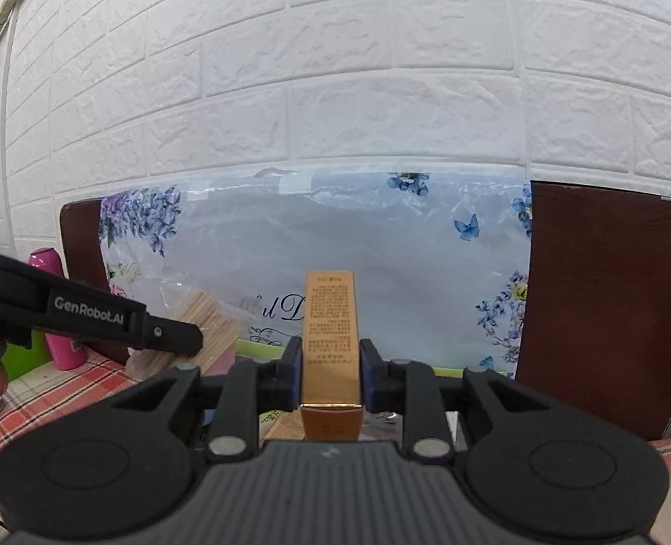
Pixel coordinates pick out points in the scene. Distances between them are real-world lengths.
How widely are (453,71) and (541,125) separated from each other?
0.082 m

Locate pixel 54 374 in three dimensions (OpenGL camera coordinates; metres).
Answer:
(-0.454, -0.170, -0.409)

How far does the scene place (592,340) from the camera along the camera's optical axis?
0.230m

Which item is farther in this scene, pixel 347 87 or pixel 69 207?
pixel 69 207

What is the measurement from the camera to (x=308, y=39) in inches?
10.27

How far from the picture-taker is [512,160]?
0.783ft

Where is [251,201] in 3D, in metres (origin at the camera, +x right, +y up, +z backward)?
(-0.075, 0.063, -0.298)

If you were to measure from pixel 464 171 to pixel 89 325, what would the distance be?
260 mm

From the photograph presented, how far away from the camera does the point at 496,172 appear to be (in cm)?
24.3

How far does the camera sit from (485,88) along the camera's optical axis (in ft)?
0.750

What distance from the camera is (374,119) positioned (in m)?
0.266

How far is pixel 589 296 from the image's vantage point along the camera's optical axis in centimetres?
22.3

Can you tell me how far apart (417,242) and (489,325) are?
89mm

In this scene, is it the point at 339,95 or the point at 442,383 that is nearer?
the point at 442,383

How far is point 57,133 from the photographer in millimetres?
419

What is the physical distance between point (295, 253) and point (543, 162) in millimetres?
222

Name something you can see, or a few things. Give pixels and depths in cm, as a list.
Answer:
- brown board (609,309): 21.9 cm
- tall golden carton (331,328): 13.3 cm
- pink bottle (68,354): 43.2 cm

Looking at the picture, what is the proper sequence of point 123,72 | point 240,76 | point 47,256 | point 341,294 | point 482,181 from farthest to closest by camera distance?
point 47,256, point 123,72, point 240,76, point 482,181, point 341,294
